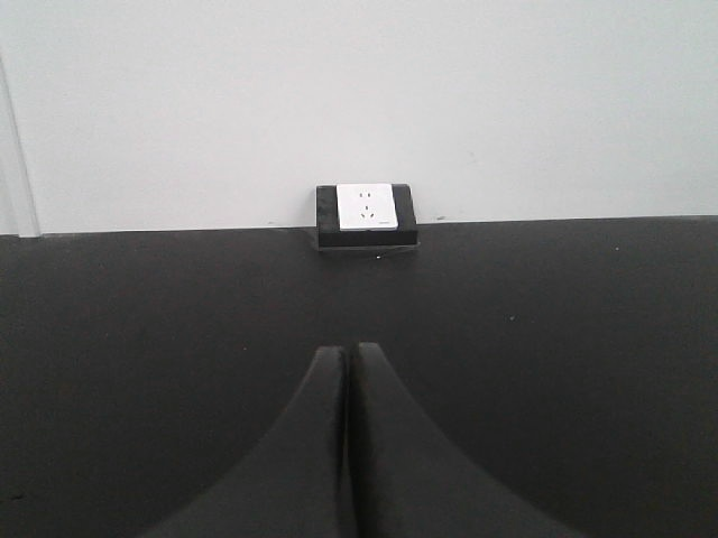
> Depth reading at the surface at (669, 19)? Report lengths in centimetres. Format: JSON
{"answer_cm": 80.2}
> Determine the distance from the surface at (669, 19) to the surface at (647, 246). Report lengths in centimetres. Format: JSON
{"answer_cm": 32.7}
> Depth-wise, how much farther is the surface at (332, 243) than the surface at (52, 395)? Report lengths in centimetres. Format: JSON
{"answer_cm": 30.2}
